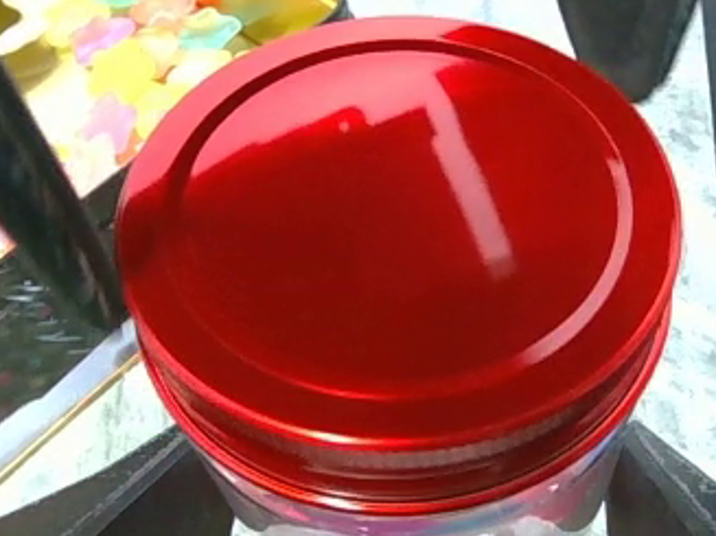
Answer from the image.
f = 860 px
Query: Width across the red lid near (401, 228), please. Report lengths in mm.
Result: I'd say 57 mm.
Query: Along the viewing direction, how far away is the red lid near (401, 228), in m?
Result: 0.090 m, roughly.
